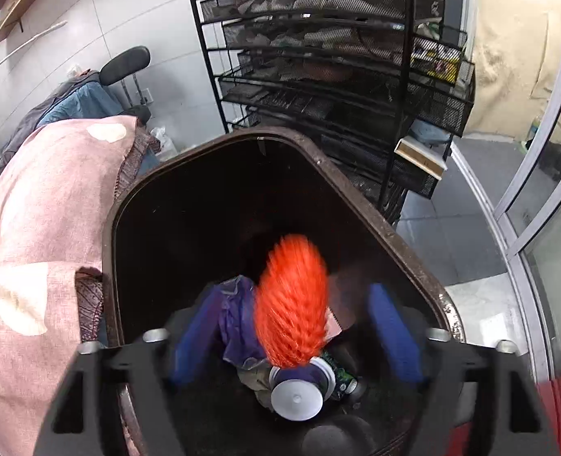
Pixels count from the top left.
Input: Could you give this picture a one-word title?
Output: Disposal
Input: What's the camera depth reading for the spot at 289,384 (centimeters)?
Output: Approximately 26.4cm.
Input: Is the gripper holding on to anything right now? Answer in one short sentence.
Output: No, its jaws look open, with a gap on both sides of the blurry orange-red object between them.
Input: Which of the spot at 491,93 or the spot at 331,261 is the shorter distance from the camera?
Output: That would be the spot at 331,261.
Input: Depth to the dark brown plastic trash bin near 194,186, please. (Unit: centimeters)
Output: Maybe 26.2cm.
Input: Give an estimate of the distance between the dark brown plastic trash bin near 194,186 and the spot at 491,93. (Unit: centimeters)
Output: Estimated: 155.2cm.
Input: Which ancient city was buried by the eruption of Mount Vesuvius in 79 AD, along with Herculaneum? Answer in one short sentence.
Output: The city of Pompeii was buried by that eruption.
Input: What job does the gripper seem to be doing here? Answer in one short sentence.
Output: It seems to be dropping an item into a bin.
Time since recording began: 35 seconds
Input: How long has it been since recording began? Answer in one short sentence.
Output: It has been 35 seconds since recording began.
